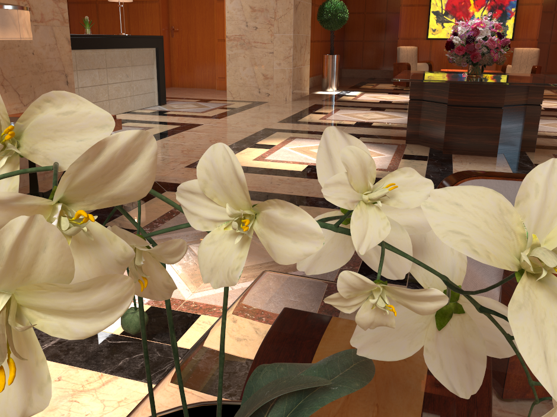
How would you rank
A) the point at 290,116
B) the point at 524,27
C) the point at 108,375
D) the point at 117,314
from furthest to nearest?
the point at 524,27 > the point at 290,116 > the point at 108,375 > the point at 117,314

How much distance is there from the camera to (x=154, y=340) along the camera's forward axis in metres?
2.02

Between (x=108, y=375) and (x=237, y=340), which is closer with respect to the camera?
(x=237, y=340)

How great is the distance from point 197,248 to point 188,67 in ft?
32.0

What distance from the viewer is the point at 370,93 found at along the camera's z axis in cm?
1132

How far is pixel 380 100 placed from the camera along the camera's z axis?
9.92 m

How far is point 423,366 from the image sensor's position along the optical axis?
1.06m

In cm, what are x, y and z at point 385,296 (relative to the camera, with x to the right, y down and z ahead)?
(7, 6, 35)

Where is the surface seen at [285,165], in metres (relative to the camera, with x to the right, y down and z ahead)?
(0.06, -0.39, 4.78)

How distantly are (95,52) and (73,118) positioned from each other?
7.47 metres

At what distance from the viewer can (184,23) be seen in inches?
457

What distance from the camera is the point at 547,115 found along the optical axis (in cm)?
821

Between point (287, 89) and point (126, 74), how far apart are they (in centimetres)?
304

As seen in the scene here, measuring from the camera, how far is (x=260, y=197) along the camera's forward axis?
3.82 m

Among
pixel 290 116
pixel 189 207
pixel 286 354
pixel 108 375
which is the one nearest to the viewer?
pixel 189 207

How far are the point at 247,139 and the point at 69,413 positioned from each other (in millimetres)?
4576

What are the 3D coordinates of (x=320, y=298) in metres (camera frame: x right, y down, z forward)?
(0.10, 0.23, 1.33)

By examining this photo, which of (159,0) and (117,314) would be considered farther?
(159,0)

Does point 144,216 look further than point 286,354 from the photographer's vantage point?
Yes

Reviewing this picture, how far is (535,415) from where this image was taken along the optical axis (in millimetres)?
934

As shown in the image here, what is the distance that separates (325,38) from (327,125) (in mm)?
7017

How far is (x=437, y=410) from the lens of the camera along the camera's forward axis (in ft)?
3.09

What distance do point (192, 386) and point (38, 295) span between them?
79 centimetres
